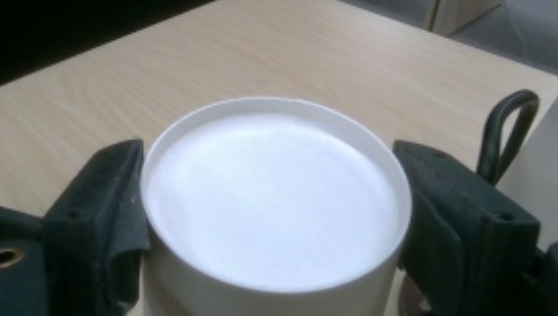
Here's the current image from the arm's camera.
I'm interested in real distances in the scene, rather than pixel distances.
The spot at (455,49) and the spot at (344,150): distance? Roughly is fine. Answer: roughly 440 mm
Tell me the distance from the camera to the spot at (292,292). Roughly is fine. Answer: roughly 72 mm
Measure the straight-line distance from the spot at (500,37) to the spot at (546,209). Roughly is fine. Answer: roughly 1926 mm
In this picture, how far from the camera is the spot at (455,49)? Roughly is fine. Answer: roughly 487 mm
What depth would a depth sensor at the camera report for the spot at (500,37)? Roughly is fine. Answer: roughly 1865 mm
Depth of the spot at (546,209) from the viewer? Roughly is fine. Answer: roughly 179 mm
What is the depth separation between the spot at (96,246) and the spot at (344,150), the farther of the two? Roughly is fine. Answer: roughly 34 mm
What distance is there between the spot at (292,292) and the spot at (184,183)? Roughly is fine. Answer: roughly 31 mm
